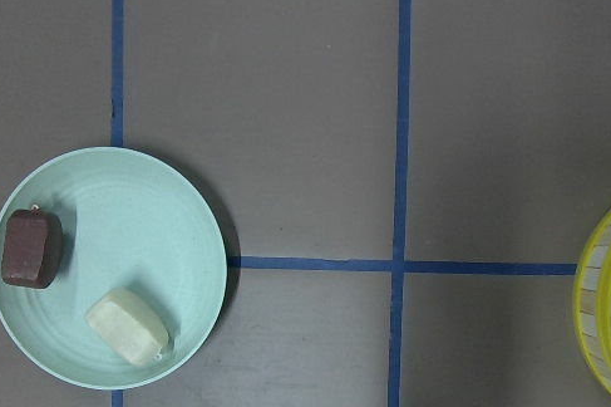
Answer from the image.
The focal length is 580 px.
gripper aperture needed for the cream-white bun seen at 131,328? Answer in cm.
4.4 cm
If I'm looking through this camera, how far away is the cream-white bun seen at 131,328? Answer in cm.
45.9 cm
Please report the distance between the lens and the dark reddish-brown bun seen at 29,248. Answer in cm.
45.9 cm
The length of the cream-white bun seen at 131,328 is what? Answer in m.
0.065 m
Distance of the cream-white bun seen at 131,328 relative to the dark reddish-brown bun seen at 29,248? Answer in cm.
10.3 cm
